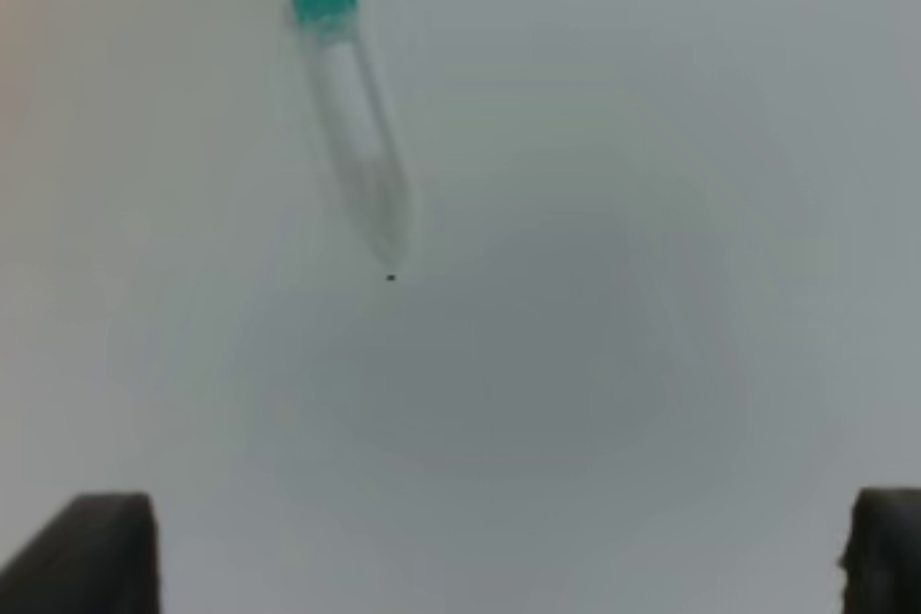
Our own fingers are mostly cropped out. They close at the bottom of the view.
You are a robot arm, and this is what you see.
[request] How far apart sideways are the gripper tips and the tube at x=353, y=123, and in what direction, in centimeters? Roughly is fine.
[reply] 2 cm to the left or so.
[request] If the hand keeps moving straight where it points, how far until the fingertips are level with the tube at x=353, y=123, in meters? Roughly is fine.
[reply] Something like 0.38 m.
